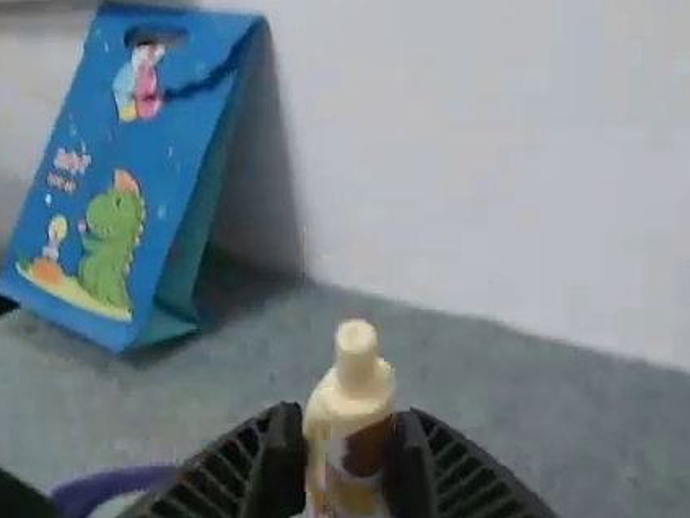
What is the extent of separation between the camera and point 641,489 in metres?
0.35

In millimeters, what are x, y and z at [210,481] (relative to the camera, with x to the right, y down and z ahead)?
(-18, 30, 98)

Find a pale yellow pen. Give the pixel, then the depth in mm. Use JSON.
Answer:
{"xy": [353, 381], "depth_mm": 111}

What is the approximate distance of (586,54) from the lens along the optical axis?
1.318 feet

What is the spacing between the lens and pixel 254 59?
21.62 inches

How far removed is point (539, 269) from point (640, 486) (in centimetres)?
16.0

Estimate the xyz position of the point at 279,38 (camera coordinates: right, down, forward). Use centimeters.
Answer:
(-4.7, -15.9, 53.9)

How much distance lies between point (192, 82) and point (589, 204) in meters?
0.29

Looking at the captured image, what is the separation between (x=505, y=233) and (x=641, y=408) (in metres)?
0.14

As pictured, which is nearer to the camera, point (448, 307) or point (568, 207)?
point (568, 207)

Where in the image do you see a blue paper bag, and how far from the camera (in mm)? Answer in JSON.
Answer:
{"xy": [145, 168], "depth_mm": 558}

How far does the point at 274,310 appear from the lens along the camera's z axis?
561 mm

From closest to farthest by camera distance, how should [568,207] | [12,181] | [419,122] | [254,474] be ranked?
[254,474] → [568,207] → [419,122] → [12,181]

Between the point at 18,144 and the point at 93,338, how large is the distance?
389 millimetres

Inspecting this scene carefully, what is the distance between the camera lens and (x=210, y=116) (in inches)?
20.97

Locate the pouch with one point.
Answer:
[106,491]

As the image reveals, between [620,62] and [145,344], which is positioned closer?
[620,62]

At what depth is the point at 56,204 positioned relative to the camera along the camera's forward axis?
0.61 metres

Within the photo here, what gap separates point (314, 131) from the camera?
551mm

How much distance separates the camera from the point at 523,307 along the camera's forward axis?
49.4 centimetres
